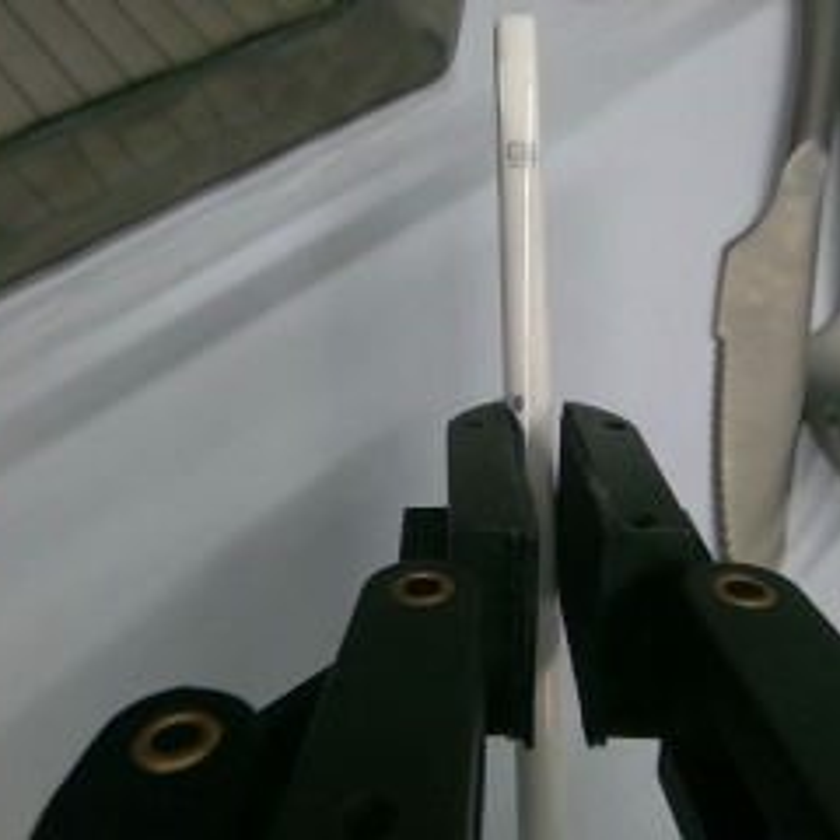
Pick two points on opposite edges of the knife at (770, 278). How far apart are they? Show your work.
Real size ≈ 2.0 cm
Edge pixels: (722, 273), (809, 283)
Size in pixels = √((809 − 722)² + (283 − 273)²) = 88 px
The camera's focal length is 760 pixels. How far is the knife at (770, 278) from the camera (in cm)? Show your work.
Distance from the camera = focal length × real size / size in pixels = 760 × 2.0 / 88 = 17.3 cm
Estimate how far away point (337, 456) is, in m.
0.145
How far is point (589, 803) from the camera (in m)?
0.116
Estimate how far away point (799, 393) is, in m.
0.162
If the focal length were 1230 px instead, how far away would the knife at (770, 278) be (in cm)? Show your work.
Distance from the camera = focal length × real size / size in pixels = 1230 × 2.0 / 88 = 28.0 cm
